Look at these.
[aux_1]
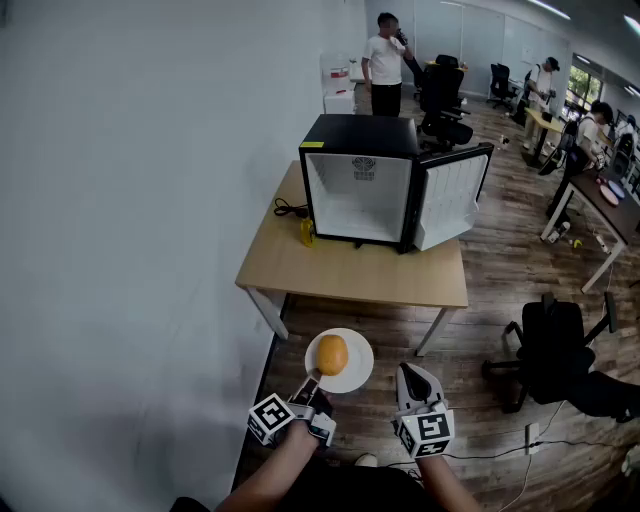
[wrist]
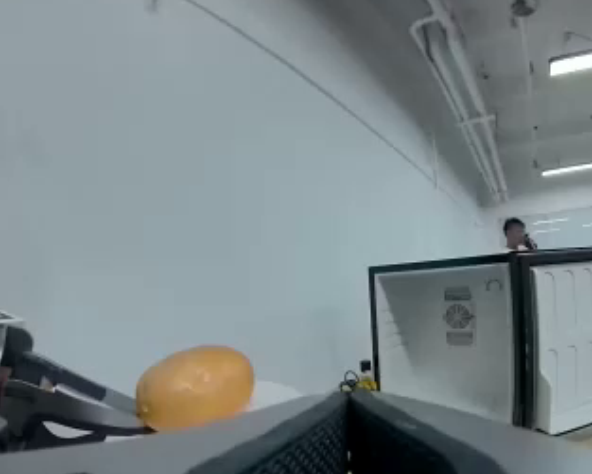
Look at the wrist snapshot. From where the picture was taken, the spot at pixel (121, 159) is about 62.4 centimetres away.
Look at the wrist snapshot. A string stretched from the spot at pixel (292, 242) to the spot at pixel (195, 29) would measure 75.3 centimetres.
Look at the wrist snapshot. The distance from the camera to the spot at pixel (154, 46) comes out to 68.2 centimetres.
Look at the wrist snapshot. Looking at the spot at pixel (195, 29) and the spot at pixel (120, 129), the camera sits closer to the spot at pixel (120, 129).
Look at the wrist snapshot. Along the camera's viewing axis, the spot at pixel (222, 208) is 80.6 centimetres out.
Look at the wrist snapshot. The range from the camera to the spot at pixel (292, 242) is 98.3 centimetres.
